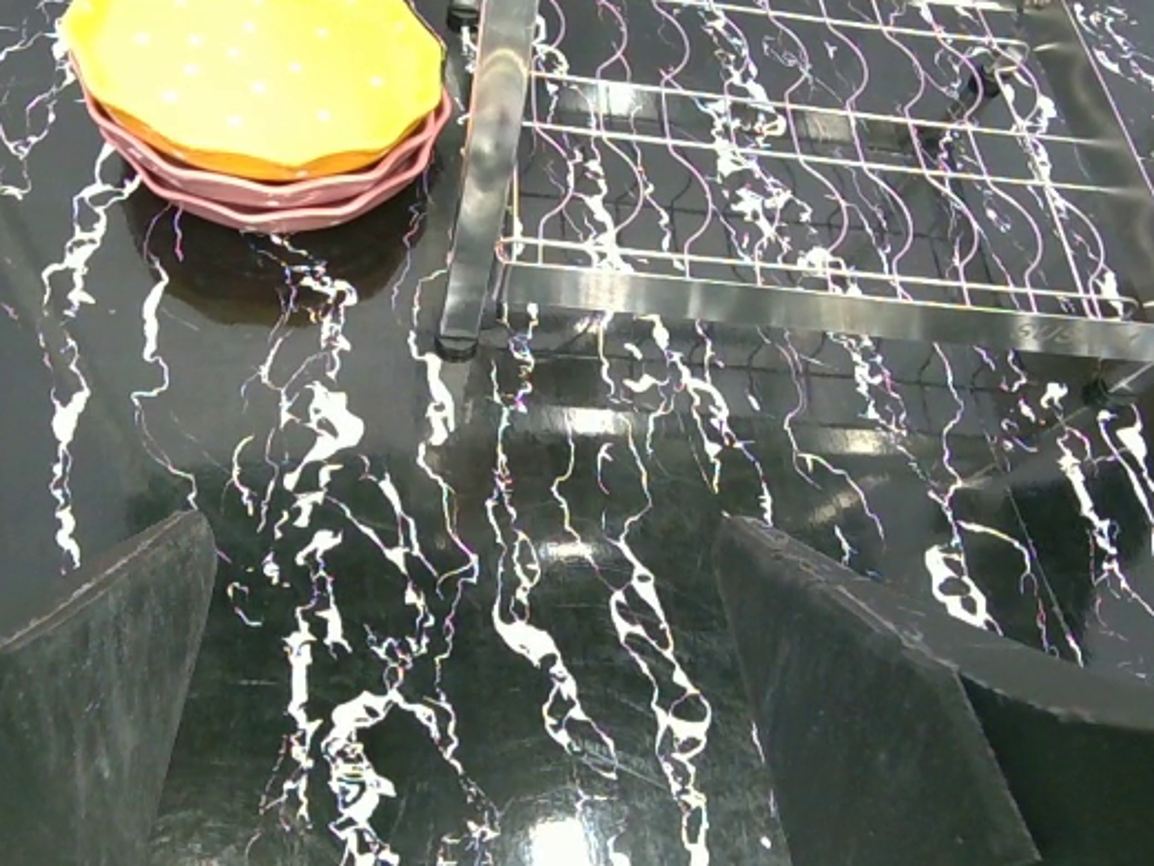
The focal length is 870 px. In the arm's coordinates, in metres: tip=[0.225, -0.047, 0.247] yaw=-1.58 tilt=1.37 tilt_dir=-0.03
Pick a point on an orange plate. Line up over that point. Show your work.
Orange plate: pixel (258, 52)
Spot straight below the gripper: (406, 747)
Offset right in the picture ≈ -0.101 m
Offset up in the picture ≈ 0.352 m
Picture right, in the arm's axes = (cos(yaw), sin(yaw)) = (cos(-1.58), sin(-1.58)) = (-0.009, -1.000)
Picture up, in the arm's axes = (-sin(yaw), cos(yaw)) = (1.000, -0.009)
Move = offset right × picture right + offset up × picture up = -0.101 × (-0.009, -1.000) + 0.352 × (1.000, -0.009) = (0.353, 0.098) m
Goal = tip + move = (0.225, -0.047) + (0.353, 0.098) = (0.578, 0.051) m
Distance to move = √(0.353² + 0.098²) = 0.366 m
Lined up to begin with (within 0.02 m)? 0.366 ≥ 0.02, so no
